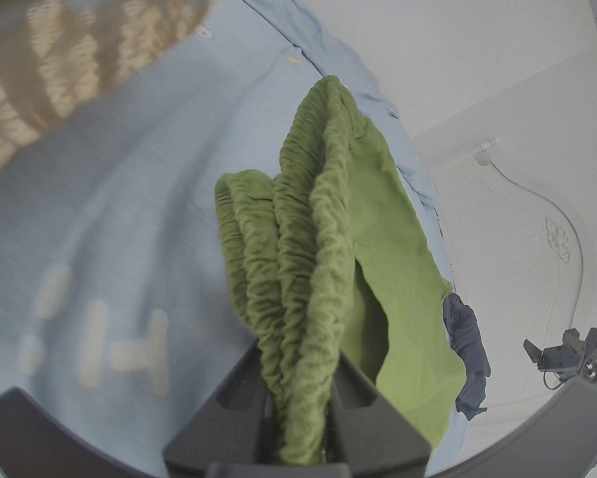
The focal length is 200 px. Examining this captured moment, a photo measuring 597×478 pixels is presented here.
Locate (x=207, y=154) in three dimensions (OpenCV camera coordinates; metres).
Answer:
(-0.049, -0.045, 0.097)

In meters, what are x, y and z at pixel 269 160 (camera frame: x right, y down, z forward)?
(-0.020, -0.055, 0.134)

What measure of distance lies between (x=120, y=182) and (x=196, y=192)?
0.111ft

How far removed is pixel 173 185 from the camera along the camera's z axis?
0.258 ft

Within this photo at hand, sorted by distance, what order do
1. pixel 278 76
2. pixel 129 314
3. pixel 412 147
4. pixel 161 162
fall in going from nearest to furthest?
pixel 129 314
pixel 161 162
pixel 278 76
pixel 412 147

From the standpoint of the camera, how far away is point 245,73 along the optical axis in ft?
0.491

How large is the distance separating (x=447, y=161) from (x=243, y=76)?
4.597 feet

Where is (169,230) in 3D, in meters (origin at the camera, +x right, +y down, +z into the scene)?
(-0.052, -0.003, 0.073)

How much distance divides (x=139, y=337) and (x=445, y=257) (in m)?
0.992

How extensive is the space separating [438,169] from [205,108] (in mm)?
1425

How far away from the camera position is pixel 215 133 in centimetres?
10.5

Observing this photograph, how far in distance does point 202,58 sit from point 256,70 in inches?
2.67

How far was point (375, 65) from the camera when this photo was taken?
1030mm

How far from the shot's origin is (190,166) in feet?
0.287

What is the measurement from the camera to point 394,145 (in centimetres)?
52.4

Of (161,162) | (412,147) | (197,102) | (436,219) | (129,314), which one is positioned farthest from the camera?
(436,219)

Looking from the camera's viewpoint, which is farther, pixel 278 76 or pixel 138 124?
pixel 278 76

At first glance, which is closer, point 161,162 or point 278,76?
point 161,162

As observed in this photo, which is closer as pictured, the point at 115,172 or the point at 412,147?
the point at 115,172

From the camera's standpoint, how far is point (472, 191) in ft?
2.887

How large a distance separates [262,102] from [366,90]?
1.430 feet

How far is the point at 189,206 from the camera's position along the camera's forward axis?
0.082m

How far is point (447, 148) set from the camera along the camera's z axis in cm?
115.6
